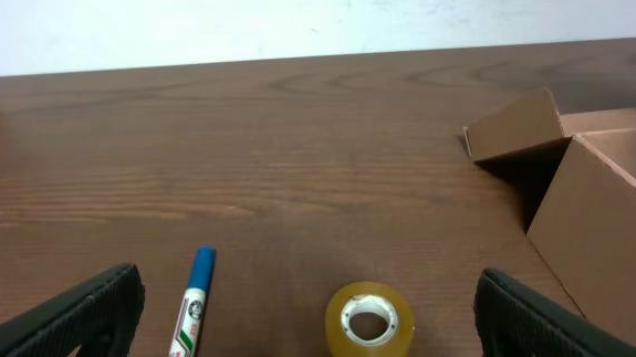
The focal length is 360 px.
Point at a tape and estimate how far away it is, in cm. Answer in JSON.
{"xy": [365, 296], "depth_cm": 23.8}
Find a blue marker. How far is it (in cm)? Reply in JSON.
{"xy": [196, 296], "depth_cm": 25.1}
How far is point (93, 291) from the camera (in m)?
0.077
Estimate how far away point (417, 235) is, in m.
0.299
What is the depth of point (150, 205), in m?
0.349
